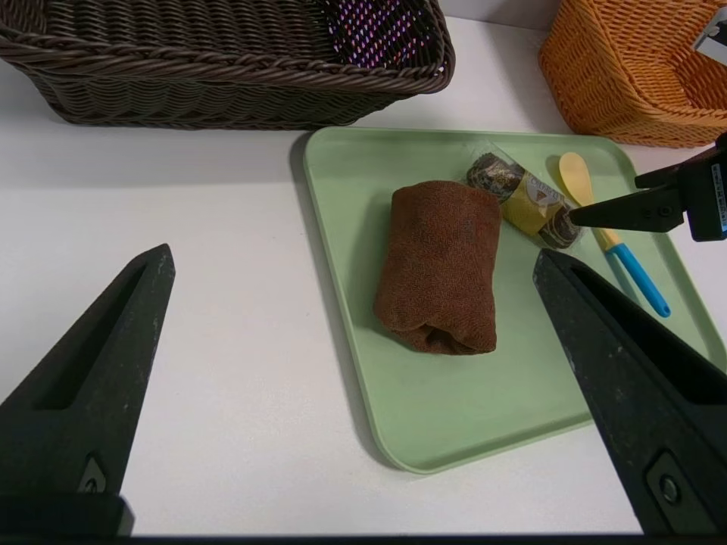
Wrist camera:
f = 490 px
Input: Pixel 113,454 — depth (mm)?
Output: That's 82 mm.
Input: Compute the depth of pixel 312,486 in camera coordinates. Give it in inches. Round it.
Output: That's 11 in.
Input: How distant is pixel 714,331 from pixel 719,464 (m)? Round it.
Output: ~0.51 m
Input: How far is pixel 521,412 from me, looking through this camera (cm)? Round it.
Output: Close to 38 cm.
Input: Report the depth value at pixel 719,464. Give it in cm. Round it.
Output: 7 cm, roughly.
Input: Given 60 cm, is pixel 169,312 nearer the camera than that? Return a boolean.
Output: True
